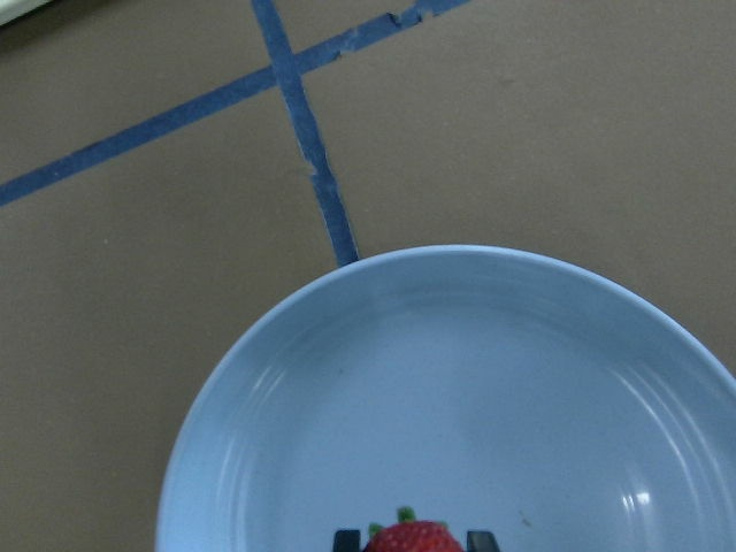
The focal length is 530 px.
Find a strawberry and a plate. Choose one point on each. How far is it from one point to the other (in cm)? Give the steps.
Strawberry: pixel (412, 535), depth ≈ 14.2 cm
Plate: pixel (495, 390), depth ≈ 18.8 cm
Gap in the image plane ≈ 4.4 cm
Depth gap = 18.8 − 14.2 = 4.6 cm
Total distance = √(gap in the image plane² + depth gap²) = √(4.4² + 4.6²) = 6.4 cm
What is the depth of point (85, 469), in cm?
22.0
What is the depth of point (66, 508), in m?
0.22
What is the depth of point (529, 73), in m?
0.20
